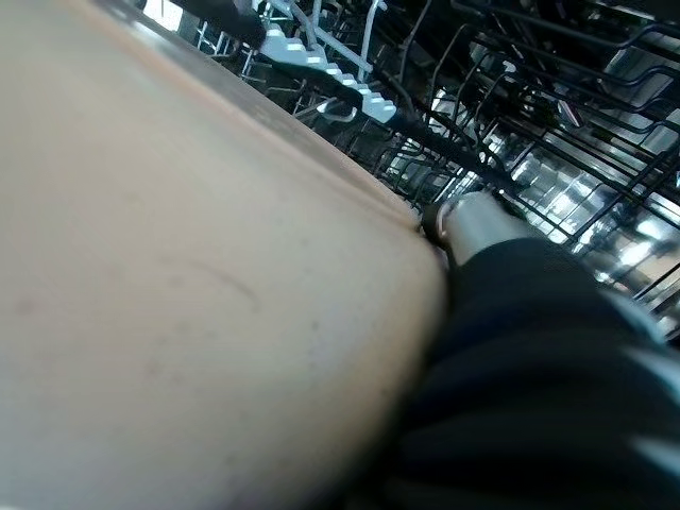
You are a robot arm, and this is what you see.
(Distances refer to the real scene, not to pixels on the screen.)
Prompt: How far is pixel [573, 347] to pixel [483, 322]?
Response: 1.2 centimeters.

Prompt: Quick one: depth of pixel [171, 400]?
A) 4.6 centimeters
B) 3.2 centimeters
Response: A)

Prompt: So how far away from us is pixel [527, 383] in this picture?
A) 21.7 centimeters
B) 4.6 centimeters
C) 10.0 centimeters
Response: B)

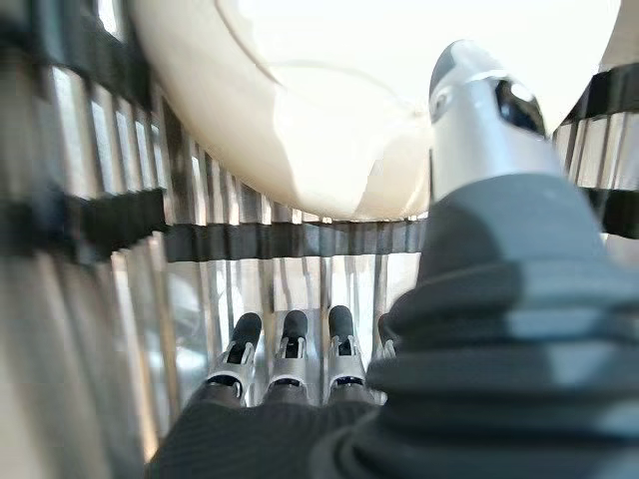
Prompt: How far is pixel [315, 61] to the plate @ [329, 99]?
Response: 1.2 centimeters.

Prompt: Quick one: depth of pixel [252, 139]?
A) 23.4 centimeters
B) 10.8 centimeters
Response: B)

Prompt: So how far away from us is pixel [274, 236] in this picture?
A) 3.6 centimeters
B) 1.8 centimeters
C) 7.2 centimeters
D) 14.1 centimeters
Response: D)

